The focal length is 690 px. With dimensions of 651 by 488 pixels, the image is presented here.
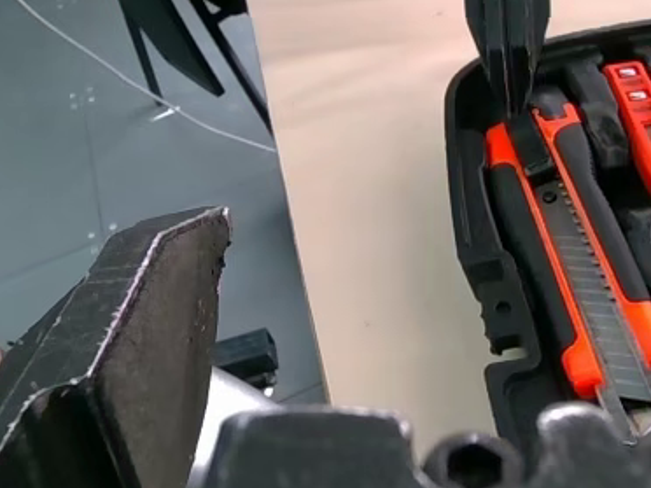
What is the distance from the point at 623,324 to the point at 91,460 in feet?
0.574

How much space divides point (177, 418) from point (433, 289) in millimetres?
183

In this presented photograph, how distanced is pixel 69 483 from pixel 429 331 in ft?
0.624

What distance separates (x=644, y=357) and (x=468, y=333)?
63 millimetres

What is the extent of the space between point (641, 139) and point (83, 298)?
227 millimetres

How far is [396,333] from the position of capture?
248 millimetres

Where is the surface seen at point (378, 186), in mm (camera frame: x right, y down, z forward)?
(23, -25, 290)

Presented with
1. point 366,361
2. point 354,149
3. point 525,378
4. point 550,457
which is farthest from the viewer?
point 354,149

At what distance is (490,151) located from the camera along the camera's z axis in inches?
10.18

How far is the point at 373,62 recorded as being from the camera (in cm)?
33.8

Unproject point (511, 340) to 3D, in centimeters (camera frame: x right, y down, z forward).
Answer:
(5.7, 2.9, 20.8)

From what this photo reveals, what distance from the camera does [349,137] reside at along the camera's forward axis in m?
0.310

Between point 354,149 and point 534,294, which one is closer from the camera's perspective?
point 534,294

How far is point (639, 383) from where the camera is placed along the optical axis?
0.191 m

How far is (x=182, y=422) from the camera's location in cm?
8.2

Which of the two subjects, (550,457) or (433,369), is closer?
(550,457)

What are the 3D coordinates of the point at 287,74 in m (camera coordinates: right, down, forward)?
(-0.018, -0.085, 0.348)

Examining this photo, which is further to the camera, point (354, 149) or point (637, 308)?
point (354, 149)

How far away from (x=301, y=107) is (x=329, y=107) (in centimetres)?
1.4

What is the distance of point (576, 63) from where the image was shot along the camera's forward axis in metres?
0.273

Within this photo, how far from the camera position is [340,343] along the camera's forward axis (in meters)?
0.250

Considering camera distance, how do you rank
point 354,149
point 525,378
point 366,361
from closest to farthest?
point 525,378, point 366,361, point 354,149

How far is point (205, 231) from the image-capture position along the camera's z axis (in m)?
0.094
